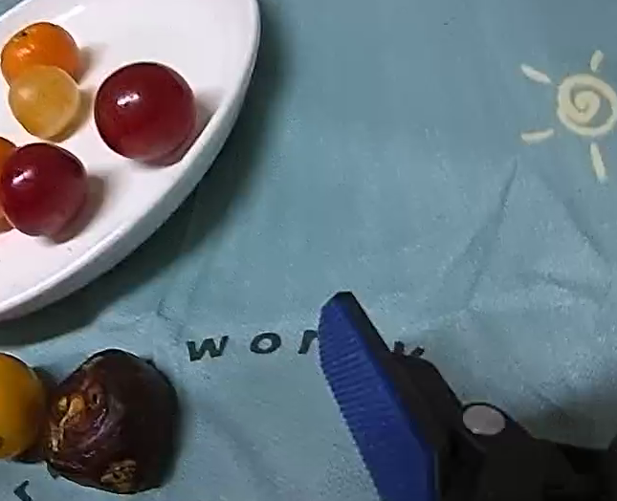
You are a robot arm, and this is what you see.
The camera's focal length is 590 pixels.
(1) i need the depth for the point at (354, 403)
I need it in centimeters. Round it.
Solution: 11 centimeters
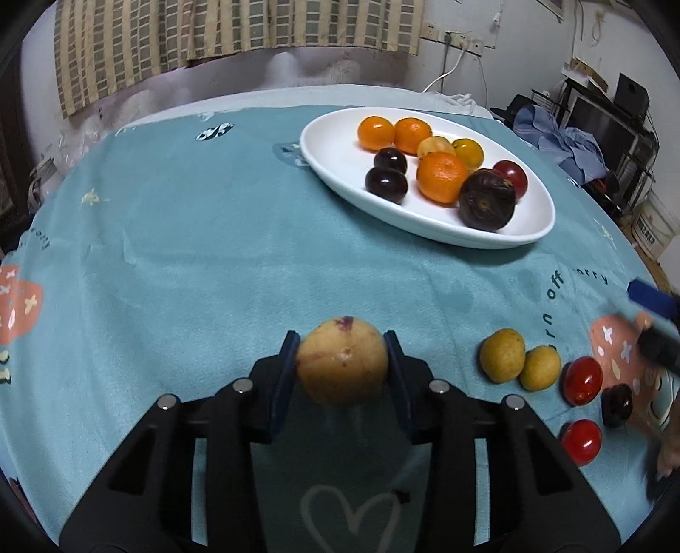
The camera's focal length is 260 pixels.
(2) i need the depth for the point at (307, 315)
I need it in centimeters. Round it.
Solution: 14 centimeters
